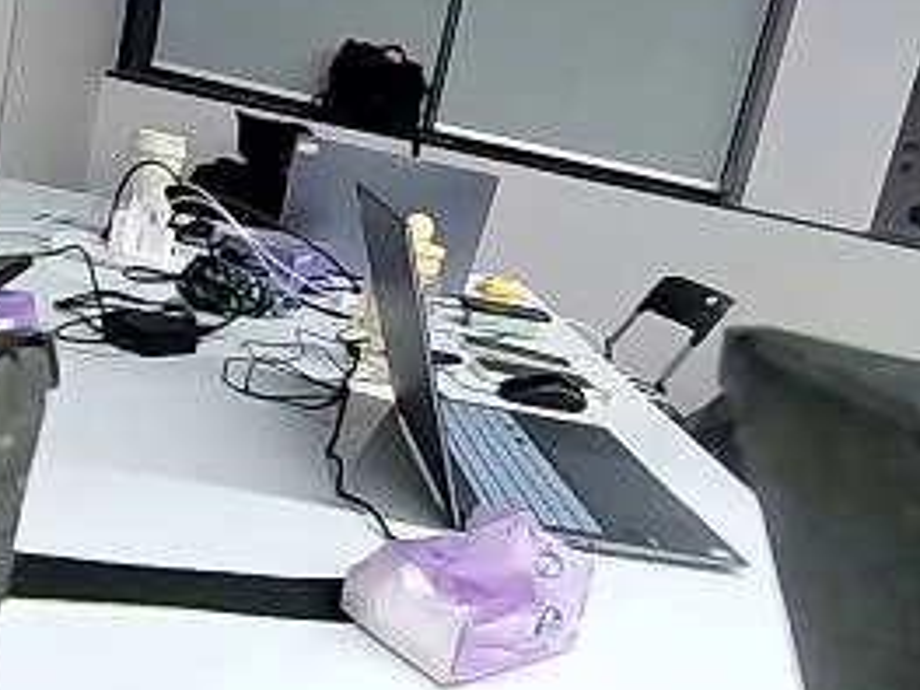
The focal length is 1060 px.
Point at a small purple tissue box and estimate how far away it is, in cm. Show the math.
Position in the image: (484, 600)
Edges: (373, 630), (590, 560)
Size in pixels = √((590 - 373)² + (630 - 560)²) = 228 px
True size ≈ 13.4 cm
Depth = focal length · true size / size in pixels = 1060 · 13.4 / 228 = 62.3 cm
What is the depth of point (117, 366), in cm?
100.7
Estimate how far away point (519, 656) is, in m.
0.588
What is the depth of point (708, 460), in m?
1.077
